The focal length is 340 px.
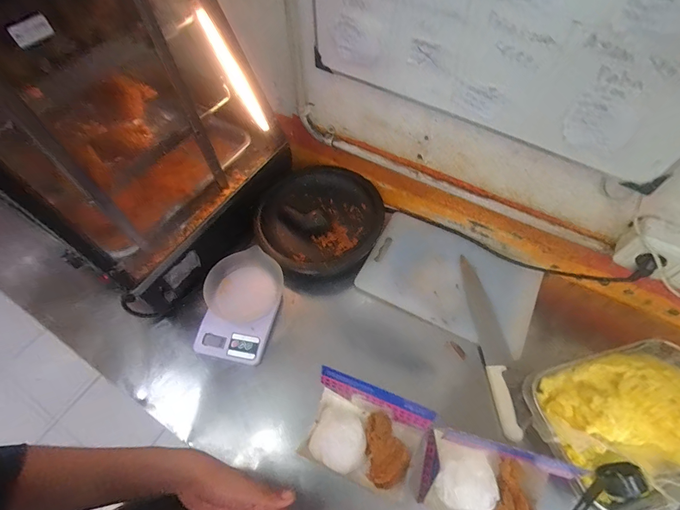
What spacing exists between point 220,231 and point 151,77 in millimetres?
355

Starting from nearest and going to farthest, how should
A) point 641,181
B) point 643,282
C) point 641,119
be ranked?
point 641,119
point 641,181
point 643,282

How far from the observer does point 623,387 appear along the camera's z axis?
555mm

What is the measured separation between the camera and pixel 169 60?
0.538 metres

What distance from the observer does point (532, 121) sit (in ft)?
1.728

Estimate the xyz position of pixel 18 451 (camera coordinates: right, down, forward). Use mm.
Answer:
(-361, 220, 386)

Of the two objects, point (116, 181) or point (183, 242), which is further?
point (183, 242)

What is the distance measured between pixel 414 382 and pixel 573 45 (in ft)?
2.153

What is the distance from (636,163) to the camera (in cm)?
48.2

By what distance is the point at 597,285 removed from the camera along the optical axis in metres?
0.716

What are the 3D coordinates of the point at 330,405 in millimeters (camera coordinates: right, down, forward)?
(-18, 272, 625)

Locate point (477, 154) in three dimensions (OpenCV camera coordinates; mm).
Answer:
(262, -191, 655)

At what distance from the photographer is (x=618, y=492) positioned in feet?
1.656

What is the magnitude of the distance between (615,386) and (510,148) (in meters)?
0.429

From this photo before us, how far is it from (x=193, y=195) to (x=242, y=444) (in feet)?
1.671

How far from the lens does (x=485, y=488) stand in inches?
20.20

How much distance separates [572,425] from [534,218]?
37.0cm

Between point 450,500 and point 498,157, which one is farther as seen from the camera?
point 498,157

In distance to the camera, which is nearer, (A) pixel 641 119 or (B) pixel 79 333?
(A) pixel 641 119

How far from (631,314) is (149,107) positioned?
42.71 inches

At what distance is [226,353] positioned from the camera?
0.689 metres

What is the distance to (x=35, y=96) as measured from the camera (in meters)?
0.453

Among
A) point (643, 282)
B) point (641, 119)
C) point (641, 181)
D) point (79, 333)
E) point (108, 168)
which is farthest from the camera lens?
point (79, 333)
